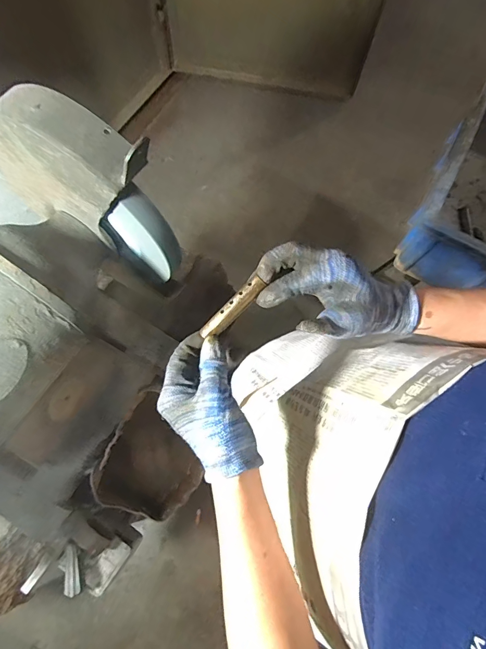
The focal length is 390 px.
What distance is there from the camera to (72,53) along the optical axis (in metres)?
1.429

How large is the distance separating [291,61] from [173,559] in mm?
2098

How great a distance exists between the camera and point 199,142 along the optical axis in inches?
63.35

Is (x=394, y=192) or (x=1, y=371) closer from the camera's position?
(x=1, y=371)

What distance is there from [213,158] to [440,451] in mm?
1581

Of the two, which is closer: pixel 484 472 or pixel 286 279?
pixel 484 472

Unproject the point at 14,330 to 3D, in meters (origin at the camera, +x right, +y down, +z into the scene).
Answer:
(-0.208, 0.006, 0.351)

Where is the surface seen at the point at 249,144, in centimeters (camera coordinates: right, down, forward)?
(2.7, -77.2, 164.9)

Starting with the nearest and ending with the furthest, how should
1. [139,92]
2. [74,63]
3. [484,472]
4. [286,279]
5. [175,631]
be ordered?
[484,472], [286,279], [175,631], [74,63], [139,92]

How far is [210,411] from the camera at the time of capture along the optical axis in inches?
12.37

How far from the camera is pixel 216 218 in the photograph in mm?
1525

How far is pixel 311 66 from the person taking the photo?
1.799m

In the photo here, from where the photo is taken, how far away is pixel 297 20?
1.612m

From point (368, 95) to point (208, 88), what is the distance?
77.7 cm

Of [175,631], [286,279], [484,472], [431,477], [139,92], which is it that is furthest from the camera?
[139,92]

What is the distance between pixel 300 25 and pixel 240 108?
1.356 ft

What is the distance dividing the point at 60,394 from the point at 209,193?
4.011 ft

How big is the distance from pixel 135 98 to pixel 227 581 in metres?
1.811

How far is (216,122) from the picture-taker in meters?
1.657

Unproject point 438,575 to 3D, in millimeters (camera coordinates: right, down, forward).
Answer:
(101, 129, 198)

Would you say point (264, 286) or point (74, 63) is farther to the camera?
point (74, 63)

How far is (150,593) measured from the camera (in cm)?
119.3

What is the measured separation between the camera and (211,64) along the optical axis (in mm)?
1762
